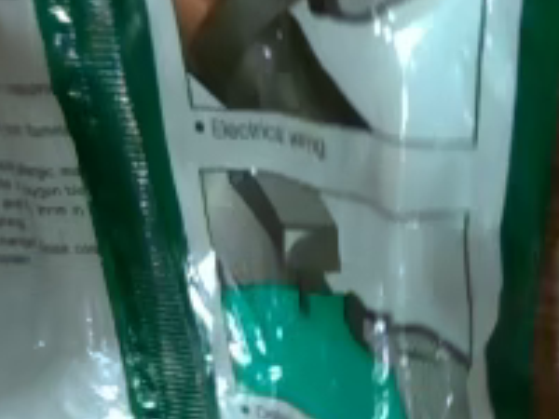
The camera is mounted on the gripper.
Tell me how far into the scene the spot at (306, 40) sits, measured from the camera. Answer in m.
about 0.107 m
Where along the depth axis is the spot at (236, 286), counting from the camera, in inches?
about 4.9 in
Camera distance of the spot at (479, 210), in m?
about 0.107 m
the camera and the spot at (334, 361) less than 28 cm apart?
yes
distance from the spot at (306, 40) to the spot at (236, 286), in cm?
about 3.5 cm
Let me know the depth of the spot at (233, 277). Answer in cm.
about 12.4 cm
